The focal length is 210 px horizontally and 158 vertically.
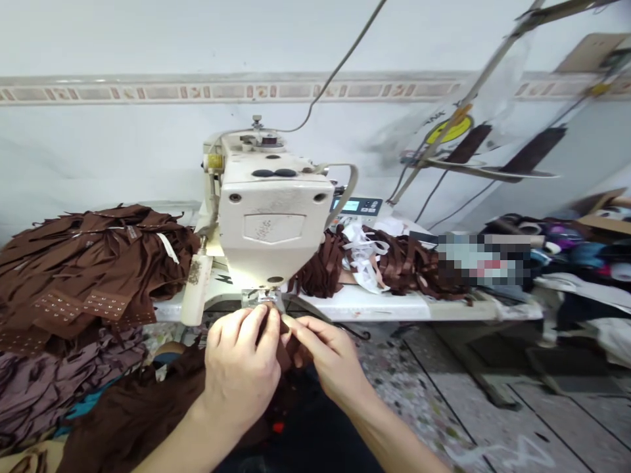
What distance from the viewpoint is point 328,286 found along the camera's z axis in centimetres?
51.0

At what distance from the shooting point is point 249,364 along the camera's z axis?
0.692ft

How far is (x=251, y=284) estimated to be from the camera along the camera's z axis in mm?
233

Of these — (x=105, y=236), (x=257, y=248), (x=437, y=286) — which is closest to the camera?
(x=257, y=248)

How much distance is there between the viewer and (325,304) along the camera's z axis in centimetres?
49.4

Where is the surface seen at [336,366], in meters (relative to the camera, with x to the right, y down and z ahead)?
(0.021, 0.196, 0.258)

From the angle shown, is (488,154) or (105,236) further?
(488,154)

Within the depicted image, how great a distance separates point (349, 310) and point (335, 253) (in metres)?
0.174

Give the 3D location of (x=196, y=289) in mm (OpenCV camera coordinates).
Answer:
(-115, 72, 181)

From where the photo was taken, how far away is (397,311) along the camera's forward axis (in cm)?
53.9

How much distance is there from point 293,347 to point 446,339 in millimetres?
1363

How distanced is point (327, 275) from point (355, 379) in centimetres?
28.1

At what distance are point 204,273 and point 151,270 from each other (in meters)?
0.256

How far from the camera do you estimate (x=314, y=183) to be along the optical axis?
0.153 meters

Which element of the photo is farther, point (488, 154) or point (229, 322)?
point (488, 154)

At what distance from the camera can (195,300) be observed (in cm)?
17.9

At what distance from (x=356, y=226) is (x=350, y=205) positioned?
0.445 ft

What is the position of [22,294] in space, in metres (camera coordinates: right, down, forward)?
(-0.498, 0.140, 0.211)

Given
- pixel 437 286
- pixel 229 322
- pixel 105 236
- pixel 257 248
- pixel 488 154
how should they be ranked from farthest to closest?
pixel 488 154, pixel 437 286, pixel 105 236, pixel 229 322, pixel 257 248

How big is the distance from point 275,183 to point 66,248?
50.5 cm

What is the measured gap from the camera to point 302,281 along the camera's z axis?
518 millimetres

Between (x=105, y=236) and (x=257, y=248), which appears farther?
(x=105, y=236)

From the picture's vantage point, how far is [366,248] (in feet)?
2.103
